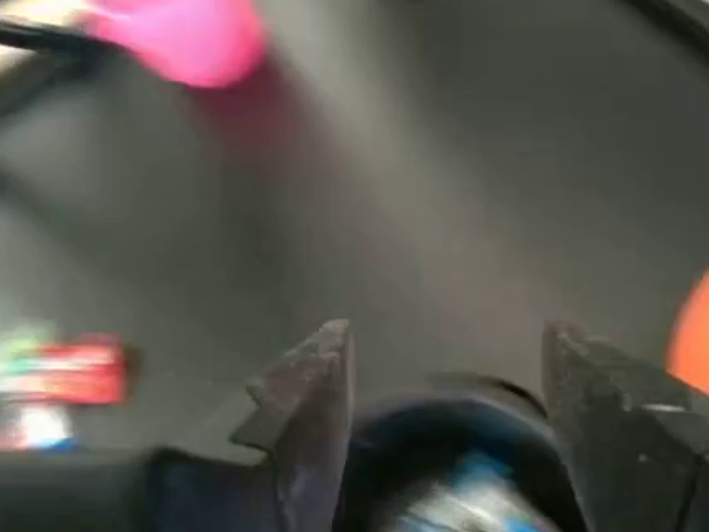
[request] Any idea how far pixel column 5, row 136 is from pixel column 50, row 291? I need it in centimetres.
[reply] About 25.3 cm.
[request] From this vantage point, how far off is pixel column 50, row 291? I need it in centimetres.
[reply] About 54.0 cm.
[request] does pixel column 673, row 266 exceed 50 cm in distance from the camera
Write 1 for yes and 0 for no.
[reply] 0
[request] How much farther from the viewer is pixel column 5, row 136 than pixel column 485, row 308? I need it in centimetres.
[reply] About 28.1 cm.
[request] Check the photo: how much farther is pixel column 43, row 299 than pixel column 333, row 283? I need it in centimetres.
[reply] About 9.9 cm.
